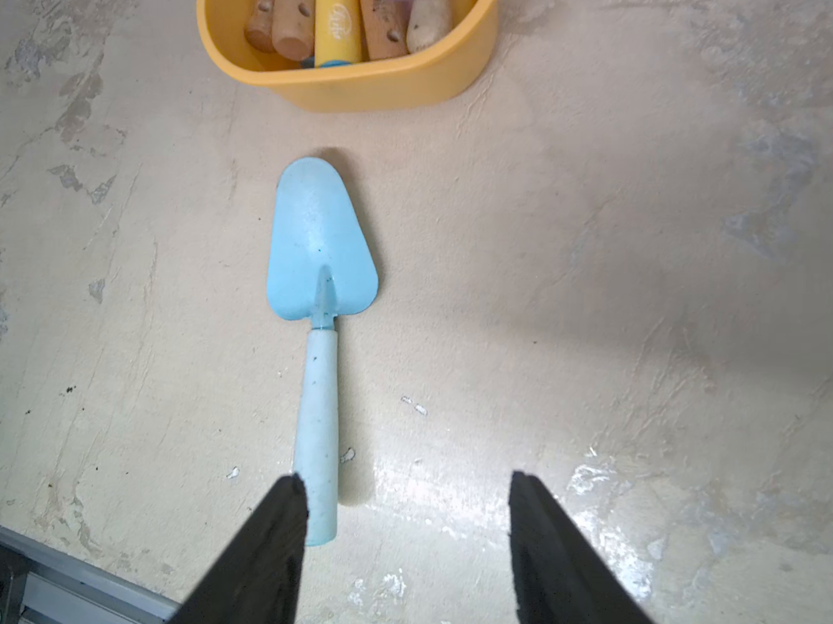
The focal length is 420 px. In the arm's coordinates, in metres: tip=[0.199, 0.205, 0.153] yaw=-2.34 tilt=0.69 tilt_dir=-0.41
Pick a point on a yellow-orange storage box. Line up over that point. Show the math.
Yellow-orange storage box: at (364, 82)
Where the gripper would land: (479, 409)
Error right in the picture ~ -0.047 m
Error up in the picture ~ 0.155 m
Picture right, in the arm's axes = (cos(yaw), sin(yaw)) = (cos(-2.34), sin(-2.34)) = (-0.696, -0.718)
Picture up, in the arm's axes = (-sin(yaw), cos(yaw)) = (0.718, -0.696)
Move = error right * picture right + error up * picture up = -0.047 * (-0.696, -0.718) + 0.155 * (0.718, -0.696) = (0.144, -0.074) m
Target = tip + move = (0.199, 0.205) + (0.144, -0.074) = (0.343, 0.131) m
Distance to move = sqrt(0.144**2 + (-0.074)**2) = 0.162 m
Lined up before moving (within 0.02 m)? 0.162 >= 0.02, so no
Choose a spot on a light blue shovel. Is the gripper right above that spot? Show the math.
Light blue shovel: at (321, 243)
Where the gripper would land: (479, 409)
Error right in the picture ~ -0.094 m
Error up in the picture ~ 0.090 m
Picture right, in the arm's axes = (cos(yaw), sin(yaw)) = (cos(-2.34), sin(-2.34)) = (-0.696, -0.718)
Picture up, in the arm's axes = (-sin(yaw), cos(yaw)) = (0.718, -0.696)
Move = error right * picture right + error up * picture up = -0.094 * (-0.696, -0.718) + 0.090 * (0.718, -0.696) = (0.130, 0.005) m
Target = tip + move = (0.199, 0.205) + (0.130, 0.005) = (0.329, 0.210) m
Distance to move = sqrt(0.130**2 + 0.005**2) = 0.130 m
Lined up (within 0.02 m)? 0.130 >= 0.02, so no
